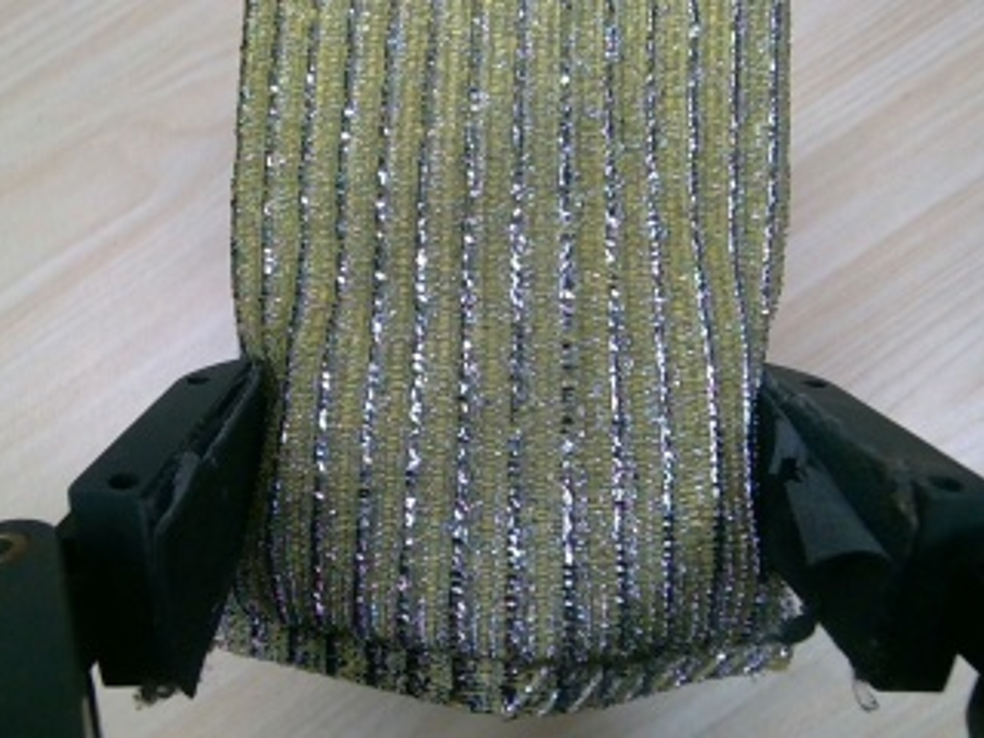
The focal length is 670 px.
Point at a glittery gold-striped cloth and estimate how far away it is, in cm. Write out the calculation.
Position in the image: (515, 164)
Edge pixels: (259, 358), (761, 358)
Size in pixels = 761 - 259 = 502 px
Physical size ≈ 6.7 cm
Depth = focal length * physical size / size in pixels = 670 * 6.7 / 502 = 8.9 cm
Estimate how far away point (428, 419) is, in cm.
8.5
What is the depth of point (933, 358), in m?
0.16
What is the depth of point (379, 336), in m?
0.09
